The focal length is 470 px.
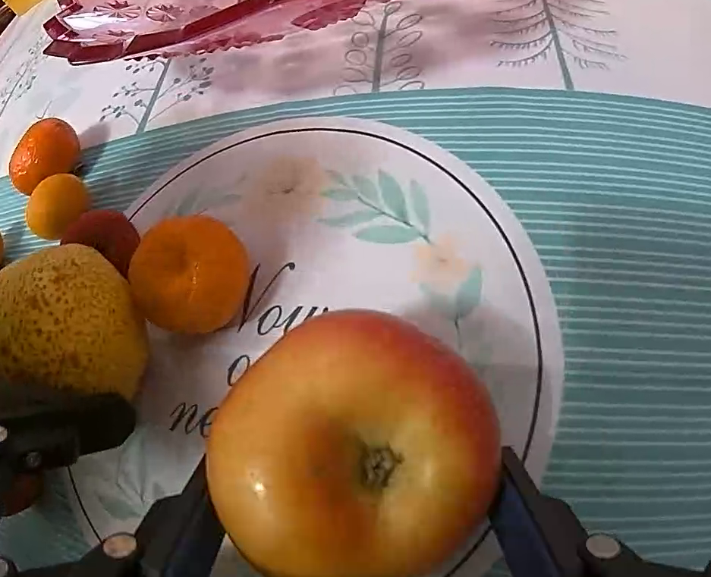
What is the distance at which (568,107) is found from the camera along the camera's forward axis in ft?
0.514

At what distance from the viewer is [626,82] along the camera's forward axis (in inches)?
6.10

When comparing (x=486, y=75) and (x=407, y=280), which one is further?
(x=486, y=75)

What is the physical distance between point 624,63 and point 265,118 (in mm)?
159

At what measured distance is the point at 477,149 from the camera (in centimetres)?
15.9

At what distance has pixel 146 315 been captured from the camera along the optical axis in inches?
5.58

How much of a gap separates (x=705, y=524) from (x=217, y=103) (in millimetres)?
260

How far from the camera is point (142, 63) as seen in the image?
249mm

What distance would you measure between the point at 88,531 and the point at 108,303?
0.324 ft

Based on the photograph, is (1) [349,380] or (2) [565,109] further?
(2) [565,109]

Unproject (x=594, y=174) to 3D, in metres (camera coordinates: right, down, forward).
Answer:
(0.083, -0.042, 0.144)

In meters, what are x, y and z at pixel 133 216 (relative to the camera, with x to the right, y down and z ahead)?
(-0.102, -0.035, 0.195)

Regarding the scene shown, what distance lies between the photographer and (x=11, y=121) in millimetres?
294

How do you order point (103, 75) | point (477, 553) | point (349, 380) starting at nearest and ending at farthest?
point (349, 380) → point (477, 553) → point (103, 75)

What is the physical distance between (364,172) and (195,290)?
0.246ft

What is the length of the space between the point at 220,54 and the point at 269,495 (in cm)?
23.1

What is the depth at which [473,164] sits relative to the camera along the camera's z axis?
0.158 metres

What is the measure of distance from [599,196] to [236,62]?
0.185 metres

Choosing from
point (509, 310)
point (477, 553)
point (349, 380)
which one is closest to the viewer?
point (349, 380)

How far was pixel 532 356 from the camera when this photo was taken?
129 mm

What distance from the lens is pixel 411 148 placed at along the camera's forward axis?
0.547ft

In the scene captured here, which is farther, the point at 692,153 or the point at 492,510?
the point at 692,153

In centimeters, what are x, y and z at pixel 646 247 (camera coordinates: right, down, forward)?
(9.5, -1.5, 13.0)
